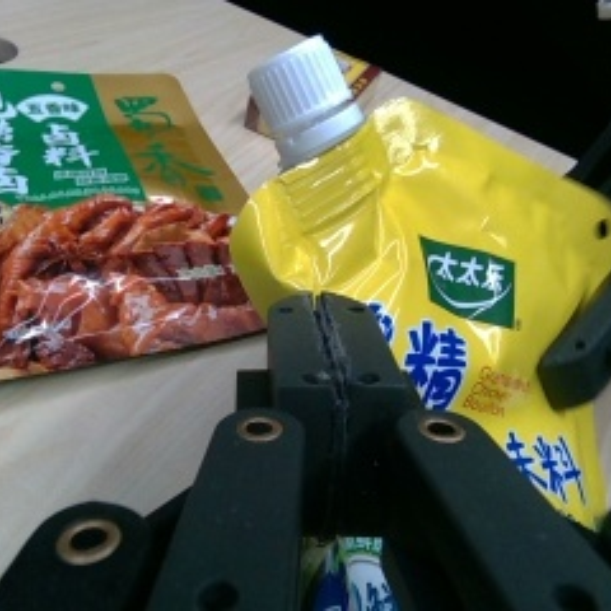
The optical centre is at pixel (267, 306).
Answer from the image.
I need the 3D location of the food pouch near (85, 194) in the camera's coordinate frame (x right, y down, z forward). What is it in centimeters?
(-9.2, -5.6, 27.9)
